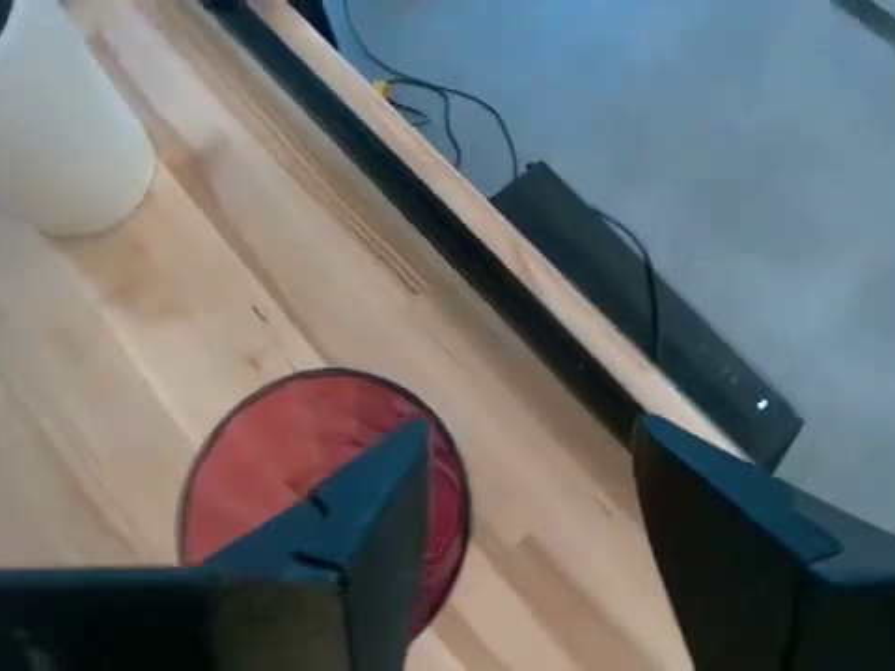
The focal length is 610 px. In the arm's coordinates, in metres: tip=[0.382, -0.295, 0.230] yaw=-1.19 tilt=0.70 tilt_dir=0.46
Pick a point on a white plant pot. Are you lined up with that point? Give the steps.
White plant pot: pixel (27, 138)
Spot straight below the gripper: (530, 514)
Error right in the image ≈ -0.246 m
Error up in the image ≈ 0.173 m
Image right, in the arm's axes = (cos(yaw), sin(yaw)) = (cos(-1.19), sin(-1.19)) = (0.372, -0.928)
Image up, in the arm's axes = (-sin(yaw), cos(yaw)) = (0.928, 0.372)
Move = error right * image right + error up * image up = -0.246 * (0.372, -0.928) + 0.173 * (0.928, 0.372) = (0.069, 0.293) m
Goal = tip + move = (0.382, -0.295) + (0.069, 0.293) = (0.451, -0.002) m
Length of the move = sqrt(0.069^2 + 0.293^2) = 0.301 m
Lined up (within 0.02 m)? 0.301 >= 0.02, so no
